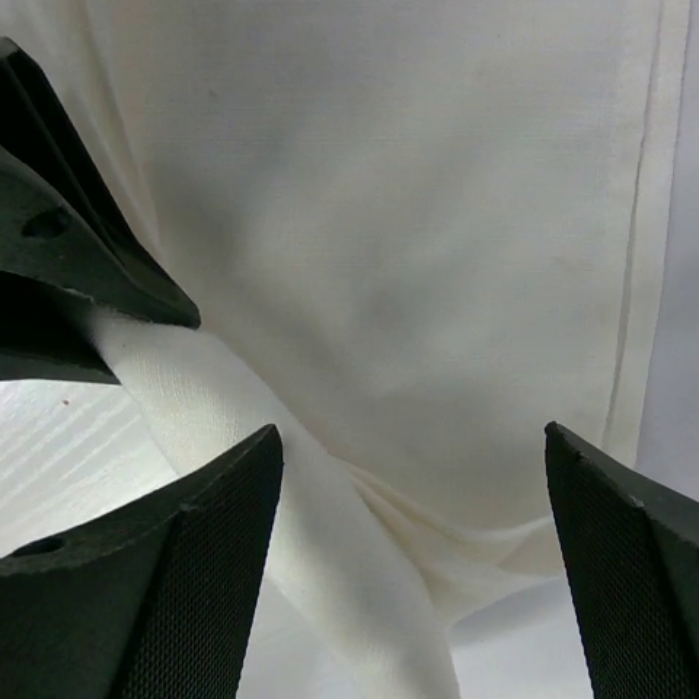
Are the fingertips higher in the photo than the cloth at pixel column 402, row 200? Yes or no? no
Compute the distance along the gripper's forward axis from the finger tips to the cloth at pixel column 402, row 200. 66mm
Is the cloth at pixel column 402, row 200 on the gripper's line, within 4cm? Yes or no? yes
